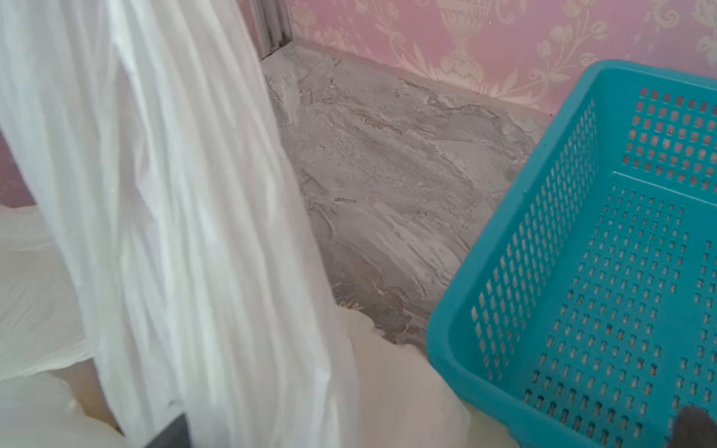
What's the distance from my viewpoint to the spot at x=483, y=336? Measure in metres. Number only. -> 0.34
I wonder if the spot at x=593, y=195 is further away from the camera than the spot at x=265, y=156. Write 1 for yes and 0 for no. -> 1
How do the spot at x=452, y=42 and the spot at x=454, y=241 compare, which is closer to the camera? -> spot at x=454, y=241
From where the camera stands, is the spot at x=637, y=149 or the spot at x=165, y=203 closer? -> spot at x=165, y=203
